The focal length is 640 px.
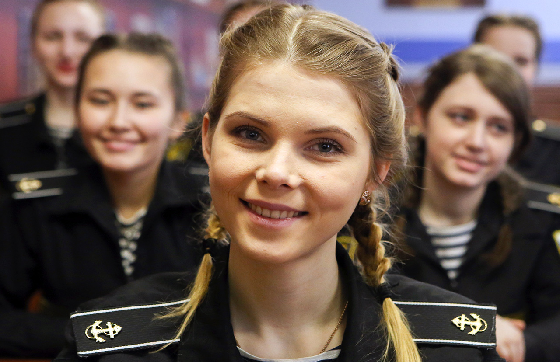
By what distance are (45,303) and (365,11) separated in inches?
108

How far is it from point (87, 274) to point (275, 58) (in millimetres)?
1279

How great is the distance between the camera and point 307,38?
1253 millimetres

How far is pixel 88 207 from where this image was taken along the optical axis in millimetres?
2164

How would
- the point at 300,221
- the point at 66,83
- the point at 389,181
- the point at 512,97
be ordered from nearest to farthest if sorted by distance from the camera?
the point at 300,221 → the point at 389,181 → the point at 512,97 → the point at 66,83

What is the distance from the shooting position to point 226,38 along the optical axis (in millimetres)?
1401

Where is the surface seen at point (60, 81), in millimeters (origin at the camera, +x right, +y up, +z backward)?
(-973, 443, -2832)

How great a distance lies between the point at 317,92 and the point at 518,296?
52.4 inches

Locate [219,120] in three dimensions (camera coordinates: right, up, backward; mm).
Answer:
(-121, 122, -1281)

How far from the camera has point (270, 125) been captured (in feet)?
3.89

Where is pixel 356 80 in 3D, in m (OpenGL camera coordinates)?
(0.15, 0.20, -1.25)

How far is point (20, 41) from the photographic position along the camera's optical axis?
10.1ft

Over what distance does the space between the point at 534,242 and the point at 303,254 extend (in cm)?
128

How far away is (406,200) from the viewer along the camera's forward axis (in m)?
2.23

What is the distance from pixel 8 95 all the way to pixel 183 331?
7.48 ft

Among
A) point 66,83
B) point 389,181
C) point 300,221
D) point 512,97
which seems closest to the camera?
point 300,221

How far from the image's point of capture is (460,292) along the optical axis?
2.10 metres

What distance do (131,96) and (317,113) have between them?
117cm

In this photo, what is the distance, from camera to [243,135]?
1230mm

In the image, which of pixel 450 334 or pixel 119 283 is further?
pixel 119 283

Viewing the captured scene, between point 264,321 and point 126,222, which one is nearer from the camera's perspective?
point 264,321

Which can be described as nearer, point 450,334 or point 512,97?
point 450,334

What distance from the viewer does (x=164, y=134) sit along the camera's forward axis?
7.41ft
